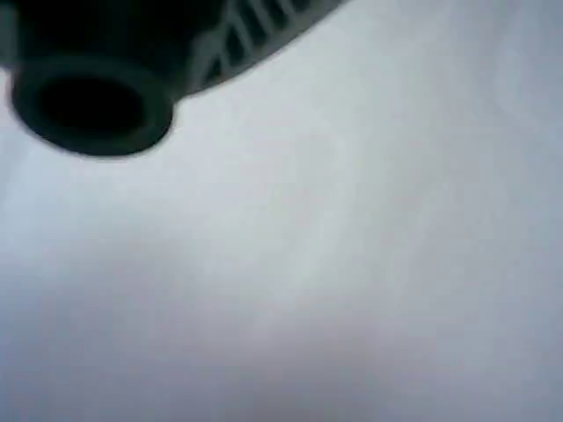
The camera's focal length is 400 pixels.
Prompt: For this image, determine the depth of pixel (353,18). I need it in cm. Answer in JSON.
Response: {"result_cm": 15.0}

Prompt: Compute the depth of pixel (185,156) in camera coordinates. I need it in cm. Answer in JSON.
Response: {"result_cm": 16.9}

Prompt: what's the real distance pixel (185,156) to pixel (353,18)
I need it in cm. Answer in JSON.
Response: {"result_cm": 8.7}

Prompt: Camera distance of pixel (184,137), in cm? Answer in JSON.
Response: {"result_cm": 16.6}

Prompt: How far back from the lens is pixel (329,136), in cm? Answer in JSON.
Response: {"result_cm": 16.6}

